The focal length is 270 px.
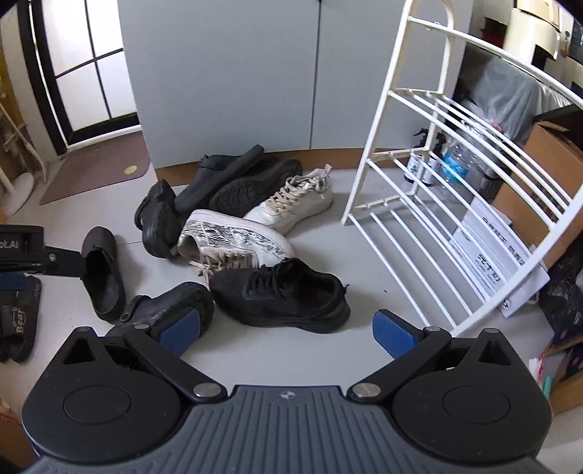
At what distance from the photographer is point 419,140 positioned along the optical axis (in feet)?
2.65

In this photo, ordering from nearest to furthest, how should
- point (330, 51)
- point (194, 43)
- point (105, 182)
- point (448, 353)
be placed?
1. point (448, 353)
2. point (194, 43)
3. point (330, 51)
4. point (105, 182)

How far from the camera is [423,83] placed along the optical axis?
646 millimetres

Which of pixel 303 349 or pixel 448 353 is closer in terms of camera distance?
pixel 448 353

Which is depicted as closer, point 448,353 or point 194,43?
point 448,353

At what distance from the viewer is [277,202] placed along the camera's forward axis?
649mm

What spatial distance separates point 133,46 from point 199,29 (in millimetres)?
163

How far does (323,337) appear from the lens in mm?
529

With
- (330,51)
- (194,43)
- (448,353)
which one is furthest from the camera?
(330,51)

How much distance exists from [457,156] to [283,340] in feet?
2.38

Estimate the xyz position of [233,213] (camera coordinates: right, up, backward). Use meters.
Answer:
(-0.136, 0.086, -0.657)

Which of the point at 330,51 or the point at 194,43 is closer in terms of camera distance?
the point at 194,43

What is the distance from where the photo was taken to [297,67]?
1.893 feet

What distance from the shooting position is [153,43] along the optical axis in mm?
438

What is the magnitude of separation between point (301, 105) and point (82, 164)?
114.7 centimetres

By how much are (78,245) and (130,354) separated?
3.052 feet

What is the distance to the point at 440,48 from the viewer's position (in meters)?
0.55

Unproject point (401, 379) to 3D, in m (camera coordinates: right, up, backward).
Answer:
(0.029, -0.034, -0.060)

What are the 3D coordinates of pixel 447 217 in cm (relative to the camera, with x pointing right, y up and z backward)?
(46.7, 9.2, -70.5)

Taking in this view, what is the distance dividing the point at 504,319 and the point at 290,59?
0.84 meters

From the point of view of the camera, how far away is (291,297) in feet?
1.60

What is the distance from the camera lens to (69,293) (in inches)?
23.89

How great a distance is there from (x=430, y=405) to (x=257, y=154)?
70.5 centimetres
